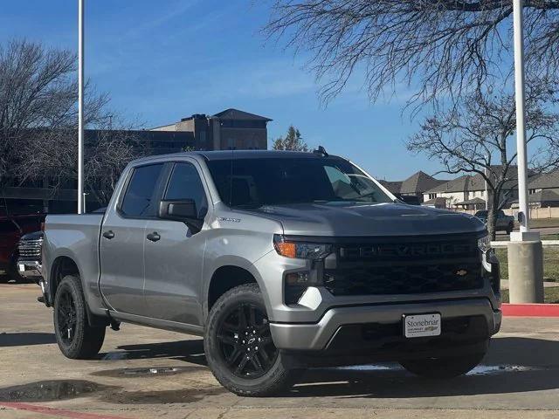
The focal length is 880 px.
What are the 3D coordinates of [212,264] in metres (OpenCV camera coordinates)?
(-0.52, 0.43, 6.87)

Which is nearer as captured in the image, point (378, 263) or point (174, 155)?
point (378, 263)

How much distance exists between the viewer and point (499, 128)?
26703 millimetres

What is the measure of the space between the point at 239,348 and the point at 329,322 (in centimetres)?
93

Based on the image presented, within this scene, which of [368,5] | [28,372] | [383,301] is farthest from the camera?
[368,5]

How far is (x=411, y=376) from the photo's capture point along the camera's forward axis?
7.66 m

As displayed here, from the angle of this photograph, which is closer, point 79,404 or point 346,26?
point 79,404

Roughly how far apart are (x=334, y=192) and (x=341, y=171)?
373 mm

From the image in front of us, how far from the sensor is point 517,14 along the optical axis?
41.0ft

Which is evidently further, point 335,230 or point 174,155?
point 174,155

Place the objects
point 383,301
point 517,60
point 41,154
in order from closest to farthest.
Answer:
1. point 383,301
2. point 517,60
3. point 41,154

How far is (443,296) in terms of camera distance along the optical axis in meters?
6.41

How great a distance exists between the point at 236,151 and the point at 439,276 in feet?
7.97

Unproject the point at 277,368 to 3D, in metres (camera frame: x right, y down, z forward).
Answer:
(-0.02, 1.16, 6.39)

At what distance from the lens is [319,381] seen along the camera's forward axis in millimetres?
7430

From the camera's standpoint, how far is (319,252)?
618cm

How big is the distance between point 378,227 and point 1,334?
253 inches

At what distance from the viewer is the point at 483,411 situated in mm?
6039

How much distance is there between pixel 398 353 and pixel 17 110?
112ft

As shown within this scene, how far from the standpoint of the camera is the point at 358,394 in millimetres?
6770

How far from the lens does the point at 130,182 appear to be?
8.62 m

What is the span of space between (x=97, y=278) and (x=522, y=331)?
507cm

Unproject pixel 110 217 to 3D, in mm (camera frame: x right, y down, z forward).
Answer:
(-1631, 80, 8484)
